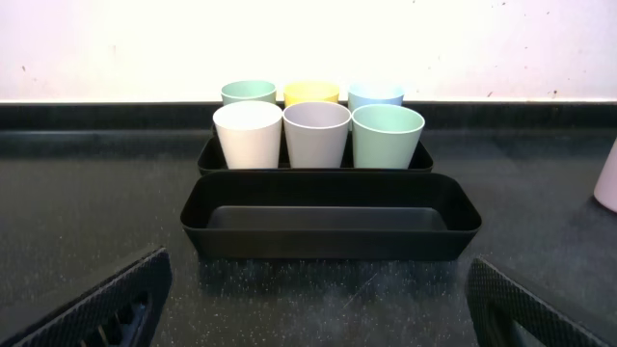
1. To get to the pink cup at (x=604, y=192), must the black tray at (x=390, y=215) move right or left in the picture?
right
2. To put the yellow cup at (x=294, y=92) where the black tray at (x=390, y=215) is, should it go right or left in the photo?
right
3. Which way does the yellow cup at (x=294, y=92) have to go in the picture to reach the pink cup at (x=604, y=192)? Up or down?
down
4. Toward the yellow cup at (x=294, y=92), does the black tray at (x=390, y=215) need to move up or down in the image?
up
